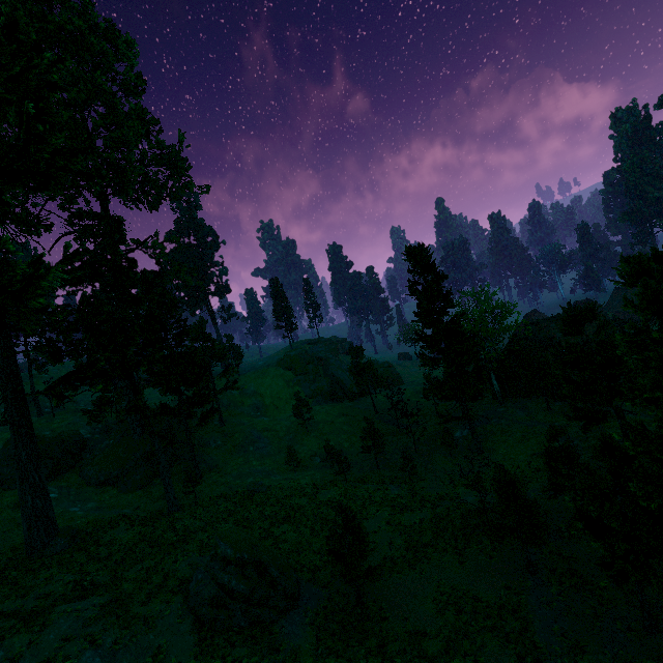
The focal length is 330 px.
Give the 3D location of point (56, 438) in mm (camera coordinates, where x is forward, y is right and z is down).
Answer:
(38312, -31787, 12392)

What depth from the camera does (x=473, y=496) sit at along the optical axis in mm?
29688

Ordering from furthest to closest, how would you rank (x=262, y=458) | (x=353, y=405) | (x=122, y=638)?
(x=353, y=405) > (x=262, y=458) > (x=122, y=638)

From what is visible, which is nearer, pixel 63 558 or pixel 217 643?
pixel 217 643

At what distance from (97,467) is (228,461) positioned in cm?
1391

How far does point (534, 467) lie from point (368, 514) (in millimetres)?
16865

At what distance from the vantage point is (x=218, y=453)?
43562mm

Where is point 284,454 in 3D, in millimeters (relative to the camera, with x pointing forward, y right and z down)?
(44281, -6296, 16398)

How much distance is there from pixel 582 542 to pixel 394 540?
12.2 meters

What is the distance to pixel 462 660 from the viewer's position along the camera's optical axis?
50.4 feet

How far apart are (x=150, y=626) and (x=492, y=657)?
651 inches

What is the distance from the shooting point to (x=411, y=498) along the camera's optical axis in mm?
31109

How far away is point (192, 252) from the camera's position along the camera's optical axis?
75500mm

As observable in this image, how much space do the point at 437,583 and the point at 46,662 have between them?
64.6ft

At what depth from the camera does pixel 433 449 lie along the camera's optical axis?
41406mm

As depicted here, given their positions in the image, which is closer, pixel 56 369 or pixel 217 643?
pixel 217 643

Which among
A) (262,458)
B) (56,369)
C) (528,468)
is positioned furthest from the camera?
(56,369)

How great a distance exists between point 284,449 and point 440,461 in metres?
20.3

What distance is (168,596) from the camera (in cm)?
1855

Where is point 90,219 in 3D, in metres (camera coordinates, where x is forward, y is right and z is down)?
(32.75, -23.79, -11.10)

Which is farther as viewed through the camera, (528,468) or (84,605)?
(528,468)

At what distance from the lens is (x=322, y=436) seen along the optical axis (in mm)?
47656

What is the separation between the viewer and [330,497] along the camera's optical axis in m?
32.1
